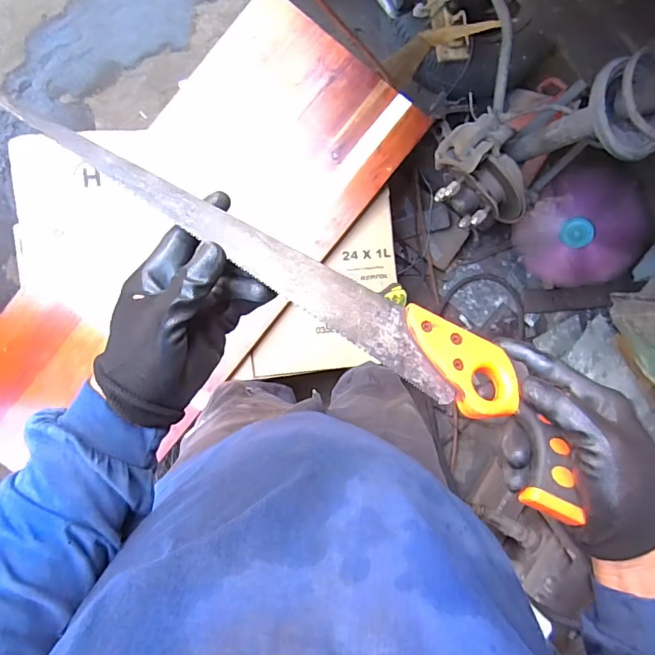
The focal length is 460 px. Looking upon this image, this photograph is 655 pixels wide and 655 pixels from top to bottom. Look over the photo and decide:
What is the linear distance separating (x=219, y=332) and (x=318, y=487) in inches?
6.04

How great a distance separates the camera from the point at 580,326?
150.2 cm

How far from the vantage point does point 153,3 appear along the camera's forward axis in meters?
1.33

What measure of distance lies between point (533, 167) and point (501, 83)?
0.41 metres

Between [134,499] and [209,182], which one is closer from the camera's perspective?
[134,499]

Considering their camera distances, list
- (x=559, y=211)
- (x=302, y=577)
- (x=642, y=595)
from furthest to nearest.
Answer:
(x=559, y=211) → (x=642, y=595) → (x=302, y=577)

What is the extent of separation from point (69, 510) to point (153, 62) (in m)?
1.38

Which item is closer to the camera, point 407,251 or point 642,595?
point 642,595

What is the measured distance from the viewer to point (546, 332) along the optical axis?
1495 millimetres

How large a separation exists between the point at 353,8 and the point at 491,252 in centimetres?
81.7

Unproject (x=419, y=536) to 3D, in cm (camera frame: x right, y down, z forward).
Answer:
(5.7, 12.8, 27.6)

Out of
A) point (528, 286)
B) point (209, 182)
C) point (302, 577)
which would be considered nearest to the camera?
point (302, 577)

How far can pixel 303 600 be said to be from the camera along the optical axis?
0.764ft

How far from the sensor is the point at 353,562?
25.7 centimetres

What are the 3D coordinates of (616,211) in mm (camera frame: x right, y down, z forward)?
(721, -289, 1123)

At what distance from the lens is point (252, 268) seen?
1.127 ft

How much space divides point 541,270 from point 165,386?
134.2 cm

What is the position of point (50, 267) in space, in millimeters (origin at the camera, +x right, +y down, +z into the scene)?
(-683, -147, 1168)

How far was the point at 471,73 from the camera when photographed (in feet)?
3.97

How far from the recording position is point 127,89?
1.34 m

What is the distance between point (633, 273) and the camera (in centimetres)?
147.7

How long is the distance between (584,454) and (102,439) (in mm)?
335
